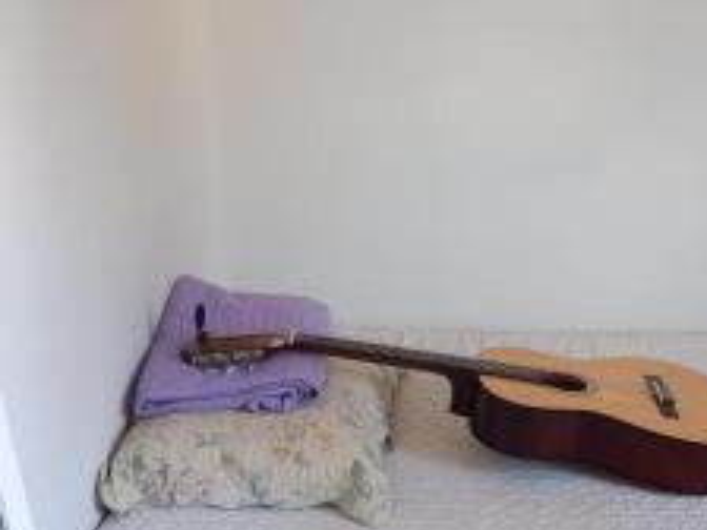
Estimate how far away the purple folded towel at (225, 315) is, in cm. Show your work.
Edges: (134, 372), (325, 372)
True size ≈ 31.0 cm
Size in pixels = 325 - 134 = 191 px
Focal length ≈ 1100 px
Distance = focal length · true size / size in pixels = 1100 · 31.0 / 191 = 178.5 cm
